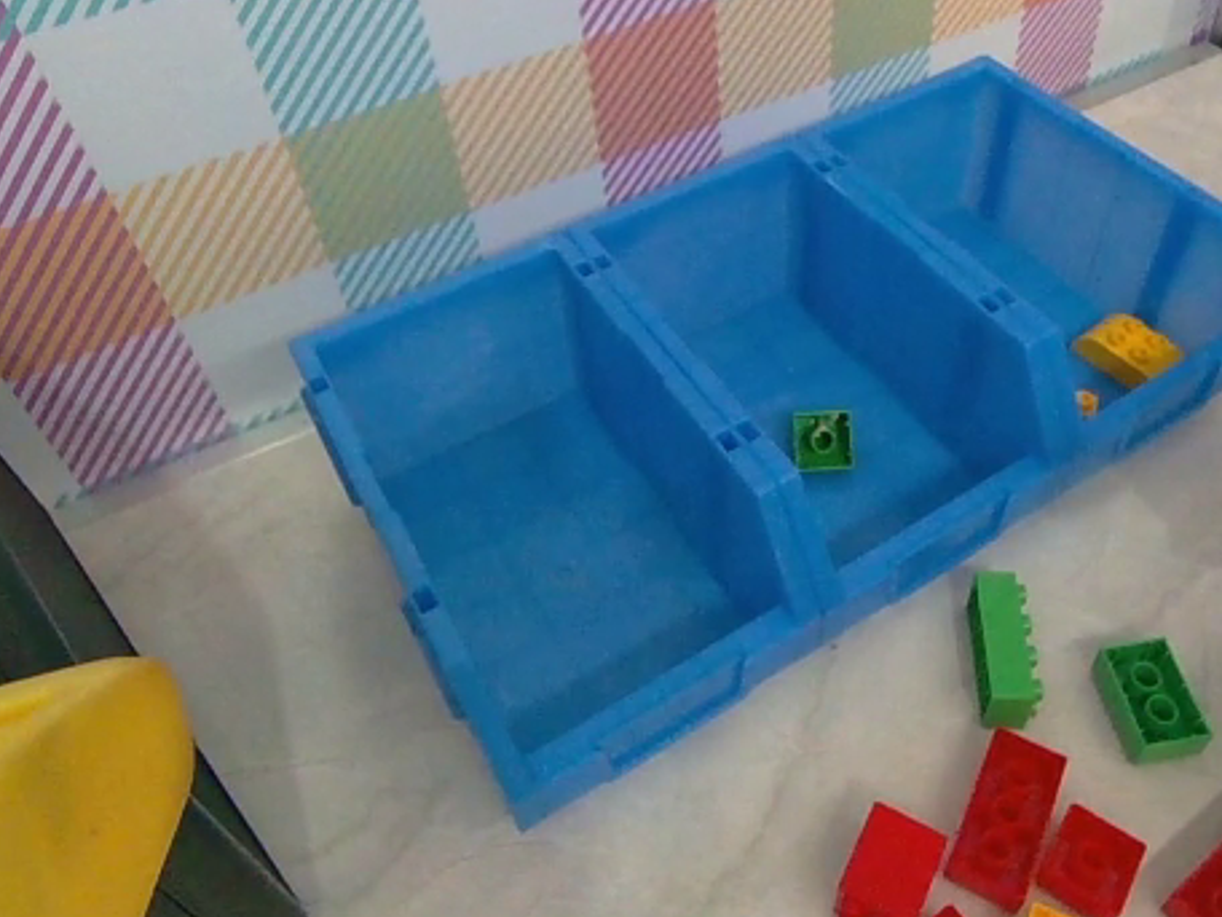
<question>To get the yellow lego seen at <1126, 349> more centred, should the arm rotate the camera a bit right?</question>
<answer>yes</answer>
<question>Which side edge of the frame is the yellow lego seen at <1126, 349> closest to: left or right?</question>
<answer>right</answer>
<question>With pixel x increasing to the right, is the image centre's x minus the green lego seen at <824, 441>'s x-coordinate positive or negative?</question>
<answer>negative</answer>
